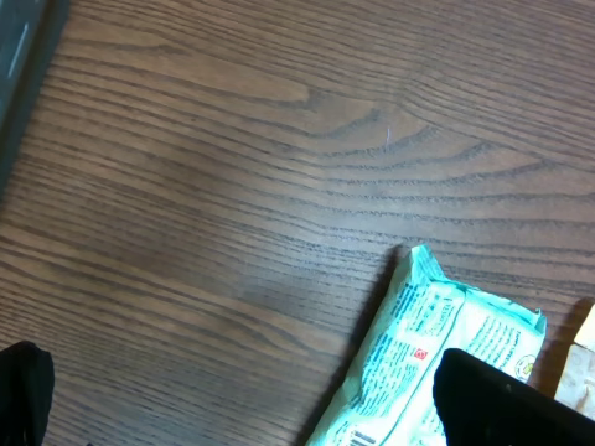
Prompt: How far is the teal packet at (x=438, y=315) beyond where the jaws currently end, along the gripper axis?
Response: 3.0 in

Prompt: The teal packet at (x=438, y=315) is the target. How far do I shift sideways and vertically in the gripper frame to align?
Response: Right: 3.6 in and down: 1.8 in

